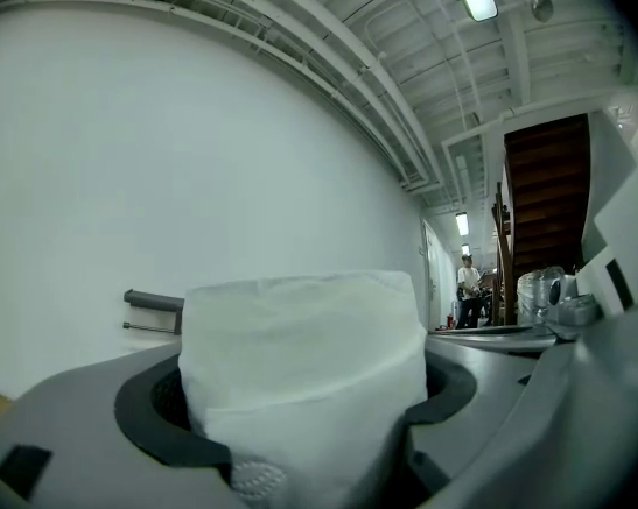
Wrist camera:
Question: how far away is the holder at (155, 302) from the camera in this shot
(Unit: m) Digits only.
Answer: 0.338

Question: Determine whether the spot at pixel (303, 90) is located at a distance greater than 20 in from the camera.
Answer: yes

